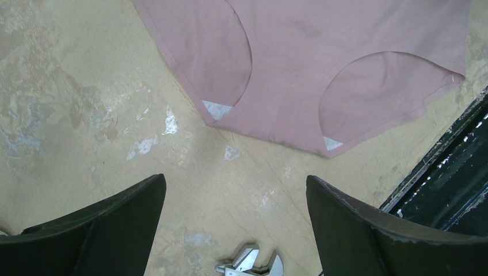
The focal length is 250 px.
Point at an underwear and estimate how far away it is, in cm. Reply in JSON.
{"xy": [304, 73], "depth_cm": 25.7}
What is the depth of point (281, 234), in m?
0.29
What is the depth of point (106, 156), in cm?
26.2
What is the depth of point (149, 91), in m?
0.25
